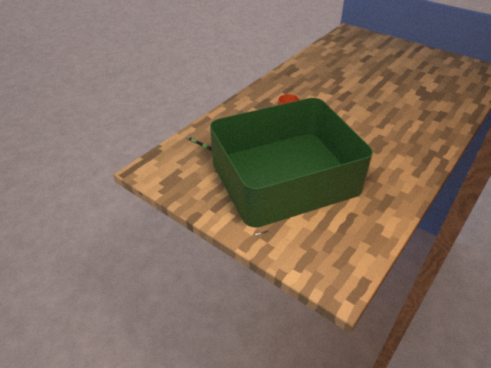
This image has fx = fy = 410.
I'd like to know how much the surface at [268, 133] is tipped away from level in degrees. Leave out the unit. 90
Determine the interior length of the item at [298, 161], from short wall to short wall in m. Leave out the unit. 0.312
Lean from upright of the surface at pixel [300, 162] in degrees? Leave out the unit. 90
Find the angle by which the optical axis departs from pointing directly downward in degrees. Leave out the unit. 47
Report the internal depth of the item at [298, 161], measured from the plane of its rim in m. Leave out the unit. 0.119
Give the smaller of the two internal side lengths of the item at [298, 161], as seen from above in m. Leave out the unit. 0.268
